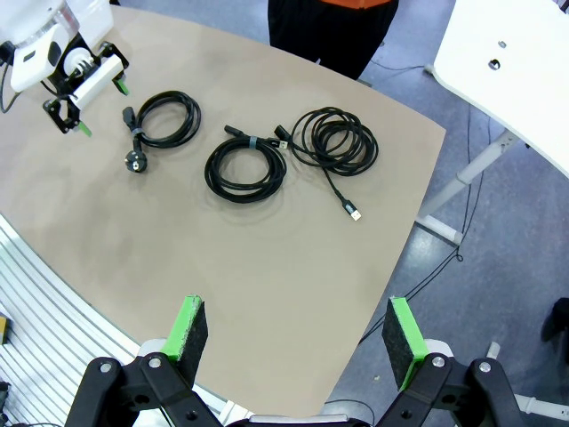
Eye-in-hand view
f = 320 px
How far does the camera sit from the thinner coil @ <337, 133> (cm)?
55.0

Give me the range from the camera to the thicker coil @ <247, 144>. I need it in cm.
52.6

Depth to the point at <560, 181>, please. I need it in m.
1.544

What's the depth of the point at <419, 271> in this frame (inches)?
54.2

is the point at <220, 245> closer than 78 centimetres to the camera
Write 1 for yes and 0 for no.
1

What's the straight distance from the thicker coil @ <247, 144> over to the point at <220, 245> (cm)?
17.3

